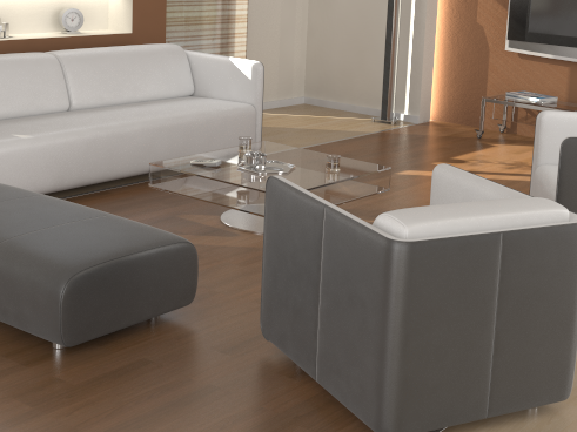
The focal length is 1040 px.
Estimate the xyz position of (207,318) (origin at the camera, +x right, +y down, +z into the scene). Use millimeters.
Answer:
(-314, 400, 4192)

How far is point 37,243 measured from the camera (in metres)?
3.92

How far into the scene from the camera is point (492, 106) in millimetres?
8383

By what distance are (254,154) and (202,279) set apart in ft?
3.39

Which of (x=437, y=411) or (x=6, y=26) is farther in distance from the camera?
(x=6, y=26)

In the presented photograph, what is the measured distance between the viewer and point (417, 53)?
27.7 feet

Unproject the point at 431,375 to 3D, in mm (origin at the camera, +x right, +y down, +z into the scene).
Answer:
(431, 475, 3150)

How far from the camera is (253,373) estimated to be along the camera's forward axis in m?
3.70

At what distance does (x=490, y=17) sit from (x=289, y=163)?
3.41 metres

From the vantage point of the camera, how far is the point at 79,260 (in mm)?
3773

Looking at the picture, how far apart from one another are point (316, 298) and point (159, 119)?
3.02 metres

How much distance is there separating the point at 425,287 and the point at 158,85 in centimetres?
420

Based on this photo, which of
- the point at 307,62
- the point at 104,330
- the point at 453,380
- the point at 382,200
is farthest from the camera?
the point at 307,62

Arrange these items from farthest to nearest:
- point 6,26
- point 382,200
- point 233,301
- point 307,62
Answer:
1. point 307,62
2. point 6,26
3. point 382,200
4. point 233,301

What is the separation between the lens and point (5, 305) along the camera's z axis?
3863mm

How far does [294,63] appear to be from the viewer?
911cm

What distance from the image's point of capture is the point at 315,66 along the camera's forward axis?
30.1 feet

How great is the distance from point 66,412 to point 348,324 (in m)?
0.92

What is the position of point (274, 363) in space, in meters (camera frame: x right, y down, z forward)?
(-0.05, 0.52, 3.79)

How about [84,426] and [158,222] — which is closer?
[84,426]

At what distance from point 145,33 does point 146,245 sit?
392cm

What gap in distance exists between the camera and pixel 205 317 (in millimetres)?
4203
